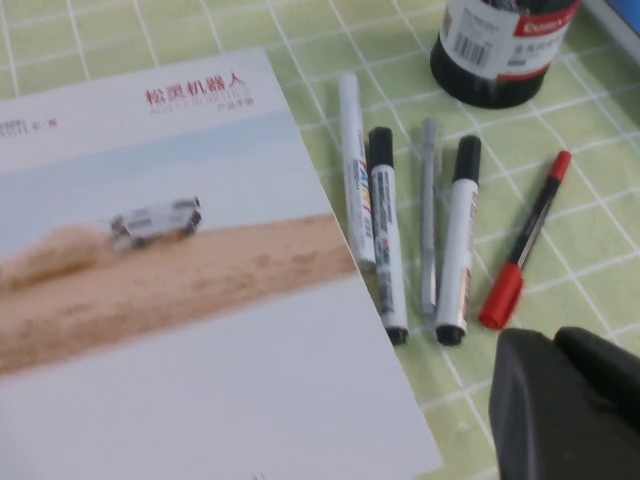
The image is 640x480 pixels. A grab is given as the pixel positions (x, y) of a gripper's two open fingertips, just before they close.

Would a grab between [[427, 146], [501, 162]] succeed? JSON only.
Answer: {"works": false, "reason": "off_balance"}

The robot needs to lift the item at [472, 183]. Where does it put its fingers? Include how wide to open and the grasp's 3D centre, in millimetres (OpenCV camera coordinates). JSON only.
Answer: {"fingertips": [[410, 227], [488, 241]], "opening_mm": 48, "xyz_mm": [83, -9, 369]}

